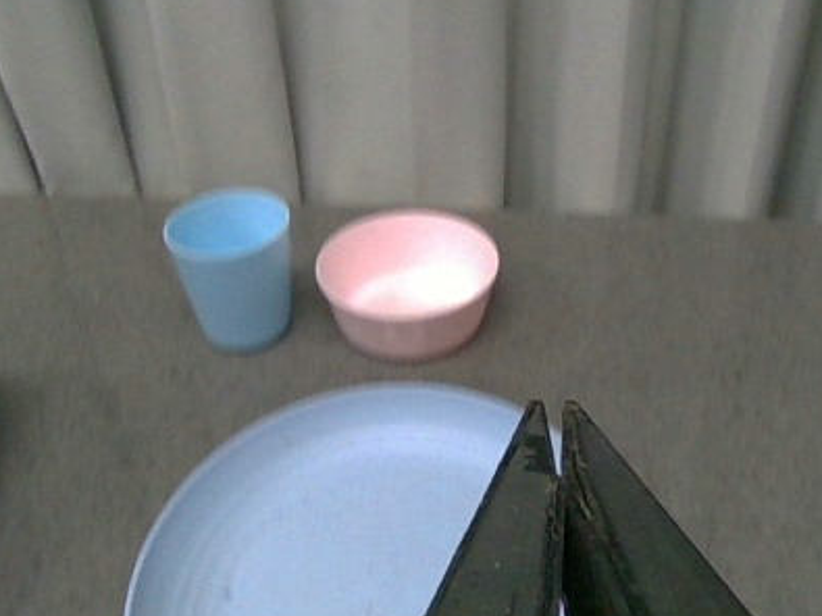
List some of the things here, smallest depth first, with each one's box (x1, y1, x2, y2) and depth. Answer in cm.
blue cup: [162, 189, 291, 352]; 55.8 cm
pink bowl: [316, 210, 499, 362]; 59.2 cm

